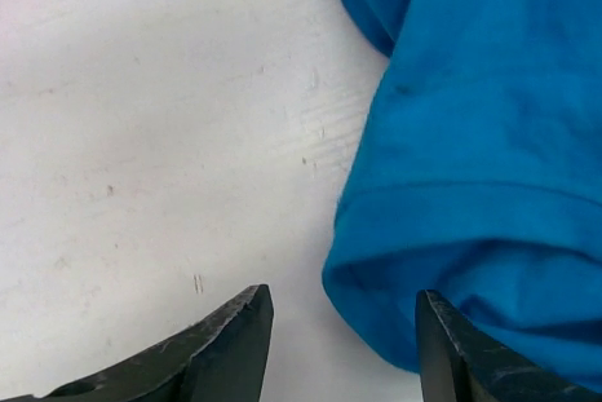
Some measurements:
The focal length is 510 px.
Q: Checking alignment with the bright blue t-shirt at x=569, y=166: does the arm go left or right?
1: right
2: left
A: 1
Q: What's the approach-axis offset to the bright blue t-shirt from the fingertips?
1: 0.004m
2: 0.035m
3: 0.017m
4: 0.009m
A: 2
